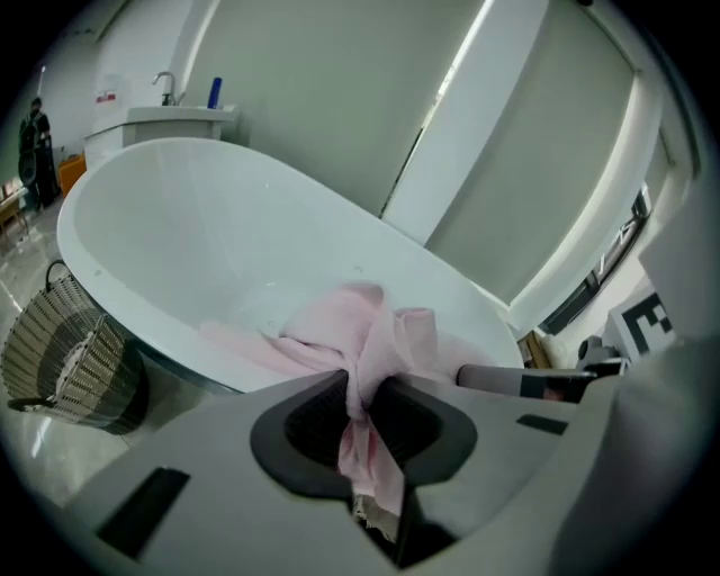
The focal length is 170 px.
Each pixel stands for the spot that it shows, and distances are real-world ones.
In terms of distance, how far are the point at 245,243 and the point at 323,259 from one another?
0.320m

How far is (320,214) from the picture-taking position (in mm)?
612

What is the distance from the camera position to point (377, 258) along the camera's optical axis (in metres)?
0.681

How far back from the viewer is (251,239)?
0.592 metres

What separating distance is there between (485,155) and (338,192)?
0.700 meters

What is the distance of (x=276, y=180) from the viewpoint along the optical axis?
54.6 centimetres

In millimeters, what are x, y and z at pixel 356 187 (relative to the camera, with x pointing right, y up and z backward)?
(-8, 469, -726)

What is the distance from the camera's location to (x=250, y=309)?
1.971ft

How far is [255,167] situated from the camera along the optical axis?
506mm

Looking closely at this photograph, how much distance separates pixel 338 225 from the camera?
24.81 inches

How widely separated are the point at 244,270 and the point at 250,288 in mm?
76

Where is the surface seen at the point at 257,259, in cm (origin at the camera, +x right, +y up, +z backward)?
(-40.8, 11.4, -62.6)

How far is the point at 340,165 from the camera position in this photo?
67.9 cm

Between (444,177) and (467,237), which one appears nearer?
(444,177)

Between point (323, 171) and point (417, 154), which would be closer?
point (417, 154)

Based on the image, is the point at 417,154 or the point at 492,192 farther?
the point at 492,192

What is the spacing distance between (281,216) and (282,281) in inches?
10.54
